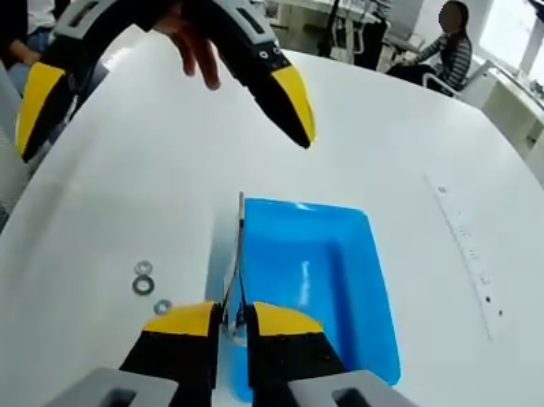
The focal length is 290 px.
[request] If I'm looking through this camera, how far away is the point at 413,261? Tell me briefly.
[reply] Close to 32.0cm.
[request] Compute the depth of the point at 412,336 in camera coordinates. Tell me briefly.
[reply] 25.4cm, roughly.
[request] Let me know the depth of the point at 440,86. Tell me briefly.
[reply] 166.4cm.
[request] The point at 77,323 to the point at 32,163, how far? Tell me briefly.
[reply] Close to 24.1cm.
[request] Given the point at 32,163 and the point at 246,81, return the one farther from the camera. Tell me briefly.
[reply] The more distant is the point at 32,163.
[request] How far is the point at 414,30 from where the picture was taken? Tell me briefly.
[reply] The camera is 325.7cm from the point at 414,30.
